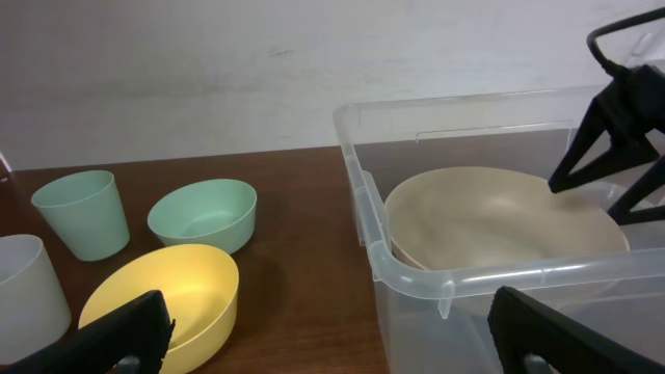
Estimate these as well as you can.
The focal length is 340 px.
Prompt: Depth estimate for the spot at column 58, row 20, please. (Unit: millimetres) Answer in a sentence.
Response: The spot at column 58, row 20 is at a depth of 509 millimetres.

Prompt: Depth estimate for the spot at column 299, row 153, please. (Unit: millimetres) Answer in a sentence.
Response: The spot at column 299, row 153 is at a depth of 606 millimetres.

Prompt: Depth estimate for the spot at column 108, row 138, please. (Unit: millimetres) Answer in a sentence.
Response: The spot at column 108, row 138 is at a depth of 596 millimetres.

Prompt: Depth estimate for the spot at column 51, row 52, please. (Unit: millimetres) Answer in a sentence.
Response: The spot at column 51, row 52 is at a depth of 529 millimetres.

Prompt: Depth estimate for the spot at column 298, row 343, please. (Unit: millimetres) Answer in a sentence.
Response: The spot at column 298, row 343 is at a depth of 274 millimetres.

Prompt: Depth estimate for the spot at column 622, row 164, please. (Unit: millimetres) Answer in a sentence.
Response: The spot at column 622, row 164 is at a depth of 230 millimetres.

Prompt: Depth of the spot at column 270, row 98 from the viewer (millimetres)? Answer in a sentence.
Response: The camera sees the spot at column 270, row 98 at a depth of 577 millimetres.

